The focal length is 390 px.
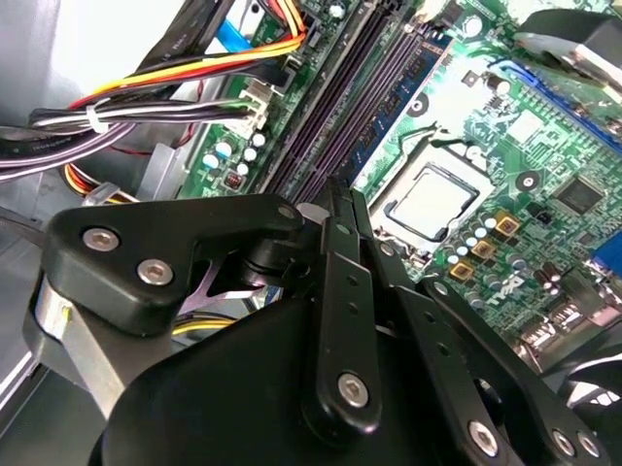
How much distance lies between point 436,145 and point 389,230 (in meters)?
0.053

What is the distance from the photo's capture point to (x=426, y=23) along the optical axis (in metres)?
0.153

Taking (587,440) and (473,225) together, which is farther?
(473,225)

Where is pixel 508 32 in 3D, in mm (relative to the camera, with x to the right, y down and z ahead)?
(87, -86, 166)

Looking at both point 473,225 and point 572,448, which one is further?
point 473,225

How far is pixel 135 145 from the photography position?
8.44 inches

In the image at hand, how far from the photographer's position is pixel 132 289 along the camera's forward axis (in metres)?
0.069

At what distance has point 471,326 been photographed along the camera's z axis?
111 millimetres

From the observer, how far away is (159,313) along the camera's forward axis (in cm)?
7.1

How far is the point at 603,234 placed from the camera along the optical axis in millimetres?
218

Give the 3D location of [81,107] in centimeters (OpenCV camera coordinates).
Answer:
(-8.0, -4.3, 13.4)

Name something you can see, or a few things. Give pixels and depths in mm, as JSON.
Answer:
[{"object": "dark-blue ram strip", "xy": [390, 111], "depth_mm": 173}]

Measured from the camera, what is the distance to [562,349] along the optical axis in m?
0.238

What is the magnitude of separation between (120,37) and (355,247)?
0.163 meters

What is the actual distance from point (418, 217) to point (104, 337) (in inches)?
6.81

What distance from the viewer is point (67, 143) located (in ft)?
0.461

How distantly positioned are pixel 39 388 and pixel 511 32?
0.997ft

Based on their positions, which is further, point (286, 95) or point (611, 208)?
point (611, 208)
